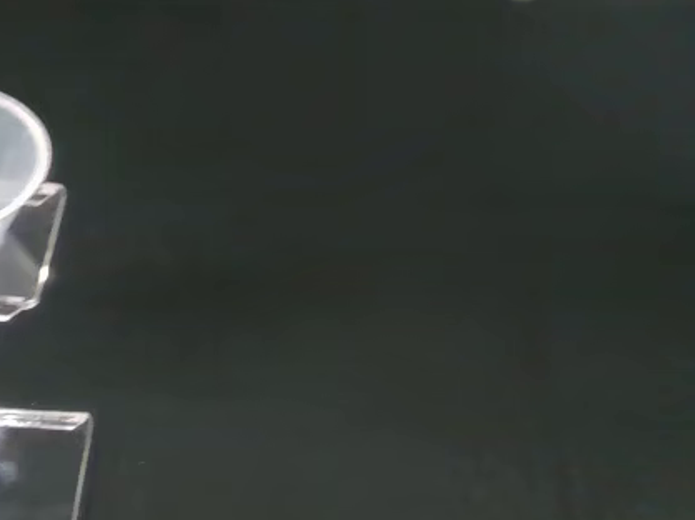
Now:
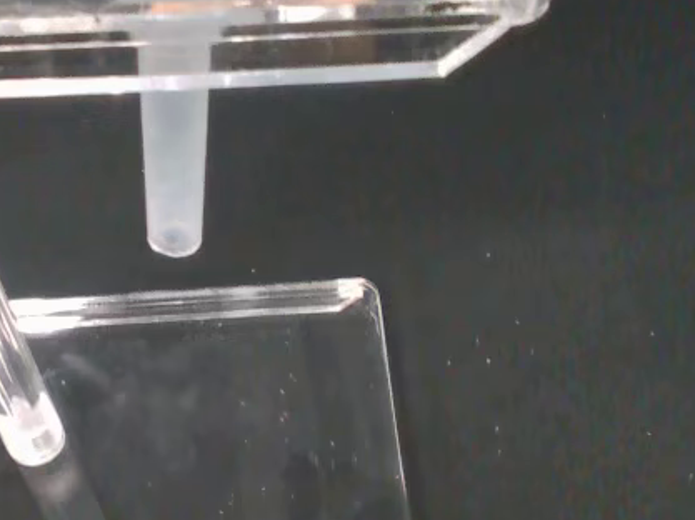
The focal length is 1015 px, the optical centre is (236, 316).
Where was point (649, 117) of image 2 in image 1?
[269, 347]
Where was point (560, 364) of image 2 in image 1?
[178, 467]
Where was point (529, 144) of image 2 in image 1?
[201, 353]
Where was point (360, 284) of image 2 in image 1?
[86, 416]
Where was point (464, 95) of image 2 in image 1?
[176, 323]
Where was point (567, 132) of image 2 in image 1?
[223, 350]
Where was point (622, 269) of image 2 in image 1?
[226, 424]
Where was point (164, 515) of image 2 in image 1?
out of view
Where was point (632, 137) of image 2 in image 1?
[256, 357]
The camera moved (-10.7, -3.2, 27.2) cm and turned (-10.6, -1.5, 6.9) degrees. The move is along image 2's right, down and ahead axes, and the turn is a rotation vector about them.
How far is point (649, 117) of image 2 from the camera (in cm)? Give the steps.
Same point in image 1: (269, 347)
Lens distortion: small
Corrected for the turn = (269, 347) rotated by (10.6, 1.5, -6.9) degrees = (288, 152)
Shift in x = 288 - 649 = -361 px
Pixels from centre = 288 - 236 = 52 px
Depth = (focal length * move right - pixels from centre * move ahead) / shift = (1015 * (-10.7) - 52 * 27.2) / (-361) = (-10860.5 - 1414.4) / (-361) = -12274.9 / (-361) = 34.0 cm
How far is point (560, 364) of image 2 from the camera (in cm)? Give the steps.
Same point in image 1: (178, 467)
Lens distortion: small
Corrected for the turn = (178, 467) rotated by (10.6, 1.5, -6.9) degrees = (212, 283)
Shift in x = 212 - 560 = -348 px
Pixels from centre = 212 - 236 = -24 px
Depth = (focal length * move right - pixels from centre * move ahead) / shift = (1015 * (-10.7) - (-24) * 27.2) / (-348) = (-10860.5 - (-652.8)) / (-348) = -10207.7 / (-348) = 29.3 cm
